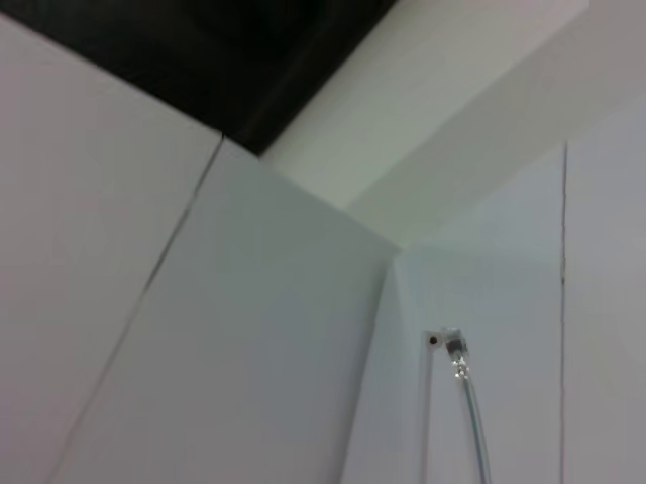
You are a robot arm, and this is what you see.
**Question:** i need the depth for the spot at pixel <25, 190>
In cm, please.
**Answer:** 84.2 cm

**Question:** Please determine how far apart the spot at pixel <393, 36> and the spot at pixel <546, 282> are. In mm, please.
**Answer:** 1721 mm

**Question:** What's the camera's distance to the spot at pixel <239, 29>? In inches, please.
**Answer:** 126.4 in

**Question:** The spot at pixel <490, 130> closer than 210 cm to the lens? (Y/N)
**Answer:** Y

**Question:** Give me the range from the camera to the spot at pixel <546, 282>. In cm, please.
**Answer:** 70.6 cm

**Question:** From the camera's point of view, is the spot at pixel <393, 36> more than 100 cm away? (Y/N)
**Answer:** Y

